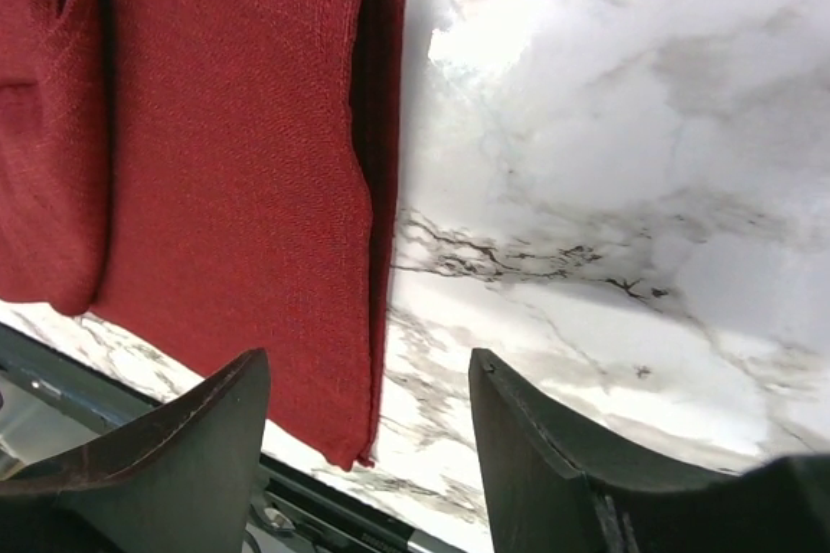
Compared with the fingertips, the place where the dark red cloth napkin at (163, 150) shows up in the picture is higher.
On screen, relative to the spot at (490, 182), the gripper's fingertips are lower.
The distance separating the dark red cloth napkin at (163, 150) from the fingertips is 0.12 m.
